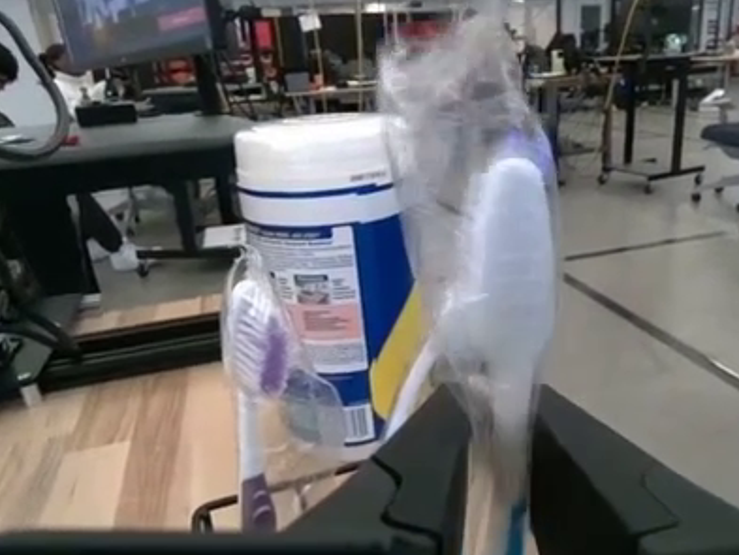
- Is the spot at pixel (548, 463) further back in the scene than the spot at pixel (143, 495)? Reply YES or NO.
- NO.
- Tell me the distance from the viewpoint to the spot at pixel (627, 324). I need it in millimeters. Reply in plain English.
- It's roughly 2486 millimetres from the lens.
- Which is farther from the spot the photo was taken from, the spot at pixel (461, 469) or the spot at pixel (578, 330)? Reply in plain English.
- the spot at pixel (578, 330)
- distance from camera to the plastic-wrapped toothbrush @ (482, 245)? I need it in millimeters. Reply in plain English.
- Close to 89 millimetres.
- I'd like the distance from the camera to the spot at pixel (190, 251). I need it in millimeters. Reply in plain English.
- 3620 millimetres from the camera.
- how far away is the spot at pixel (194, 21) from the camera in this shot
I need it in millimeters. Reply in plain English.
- 822 millimetres or so.
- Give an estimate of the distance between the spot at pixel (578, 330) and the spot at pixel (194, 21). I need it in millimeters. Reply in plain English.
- About 2083 millimetres apart.
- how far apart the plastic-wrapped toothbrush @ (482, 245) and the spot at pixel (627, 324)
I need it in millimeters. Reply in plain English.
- Somewhere around 2637 millimetres.
